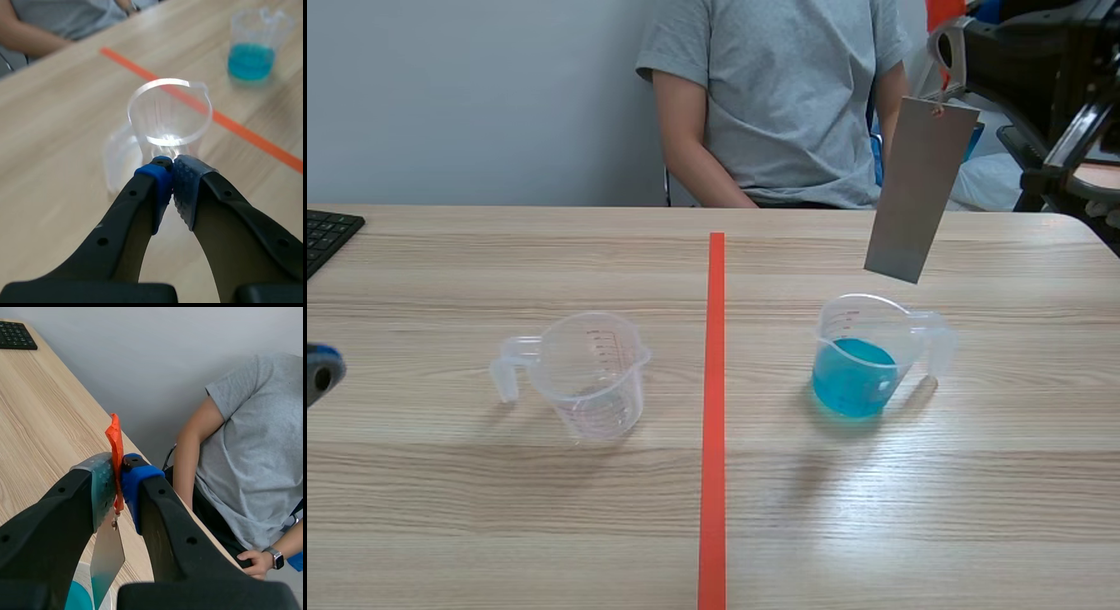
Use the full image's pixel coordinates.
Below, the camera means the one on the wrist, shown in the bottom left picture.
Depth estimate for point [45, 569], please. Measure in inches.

2.9 inches from the camera.

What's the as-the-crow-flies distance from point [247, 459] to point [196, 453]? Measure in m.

About 0.155 metres.

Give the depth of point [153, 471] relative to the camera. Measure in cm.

Maybe 10.5 centimetres.

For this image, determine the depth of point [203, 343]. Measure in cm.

Depth: 83.7 centimetres.

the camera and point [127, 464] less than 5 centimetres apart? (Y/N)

N

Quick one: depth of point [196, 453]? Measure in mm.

The depth is 807 millimetres.

